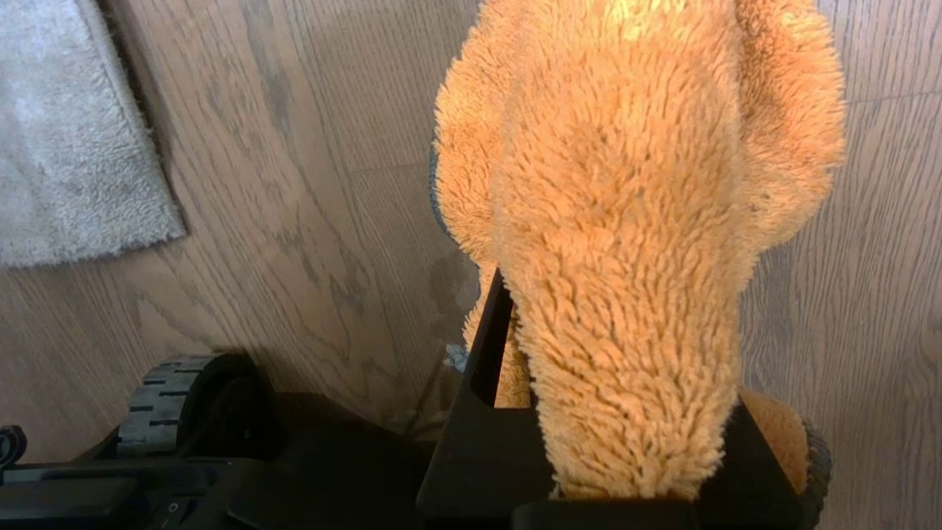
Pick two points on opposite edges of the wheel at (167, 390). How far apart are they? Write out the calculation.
Physical size ≈ 6.1 cm
Endpoints: (149, 372), (201, 424)
Size in the image = sqrt((201 - 149)^2 + (424 - 372)^2) = 74 px
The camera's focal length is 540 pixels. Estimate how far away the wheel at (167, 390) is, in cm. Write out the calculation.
Depth = focal length * physical size / size in the image = 540 * 6.1 / 74 = 44.5 cm
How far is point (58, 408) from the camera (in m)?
0.573
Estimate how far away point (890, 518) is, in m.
0.625
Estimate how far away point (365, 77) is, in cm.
43.8
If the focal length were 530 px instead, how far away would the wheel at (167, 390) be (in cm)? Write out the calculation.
Depth = focal length * physical size / size in the image = 530 * 6.1 / 74 = 43.7 cm
